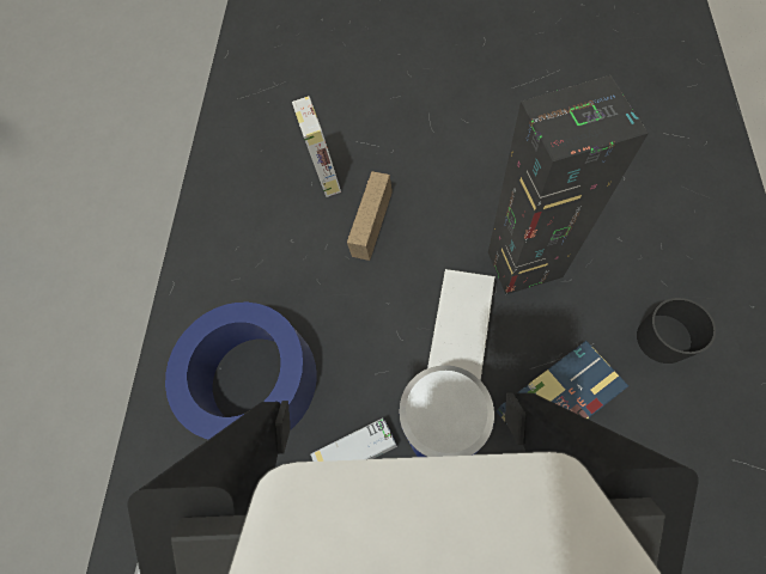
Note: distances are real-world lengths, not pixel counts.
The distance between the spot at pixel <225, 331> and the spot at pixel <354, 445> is 143 millimeters.
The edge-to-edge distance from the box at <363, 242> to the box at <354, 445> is 148 millimeters.
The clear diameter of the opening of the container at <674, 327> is 42 millimeters.
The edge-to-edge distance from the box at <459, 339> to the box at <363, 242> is 75 millimeters.
